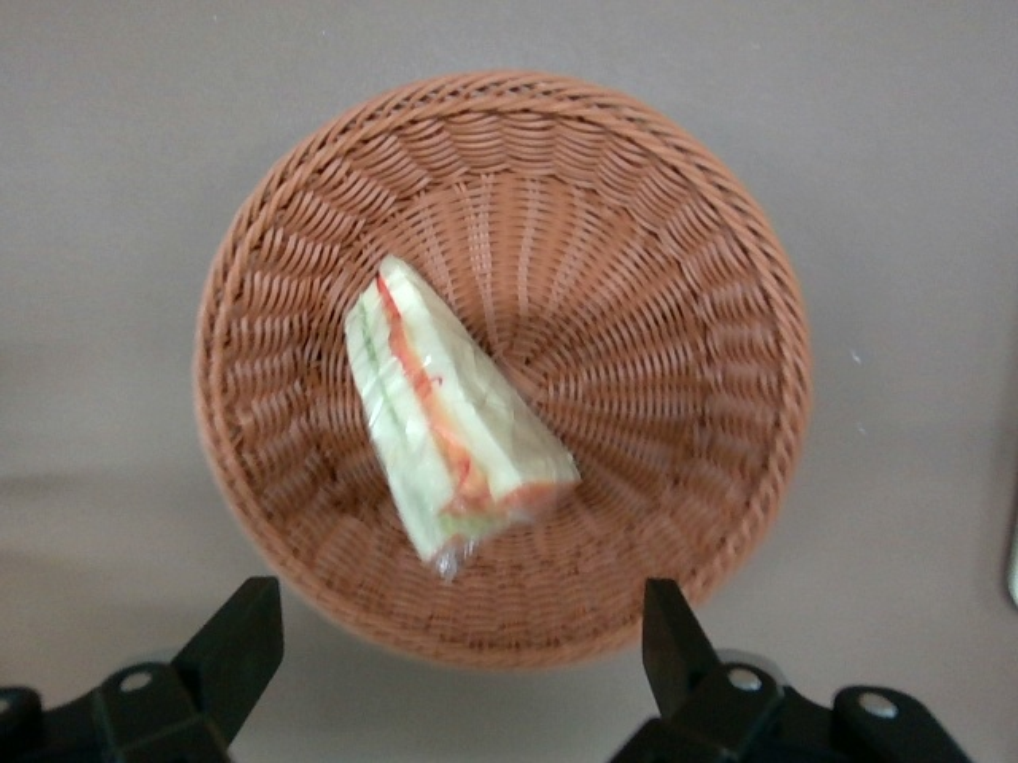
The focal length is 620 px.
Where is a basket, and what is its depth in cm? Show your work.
Position in the image: (637, 317)
Edge pixels: (196, 370), (808, 370)
Apparent size = 808 − 196 = 612 px
True size ≈ 28.7 cm
Depth = focal length × true size / apparent size = 620 × 28.7 / 612 = 29.1 cm
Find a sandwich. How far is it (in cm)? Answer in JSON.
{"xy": [452, 422], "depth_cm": 24.3}
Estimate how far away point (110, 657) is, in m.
0.40
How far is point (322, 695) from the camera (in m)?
0.40
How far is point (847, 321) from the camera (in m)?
0.34
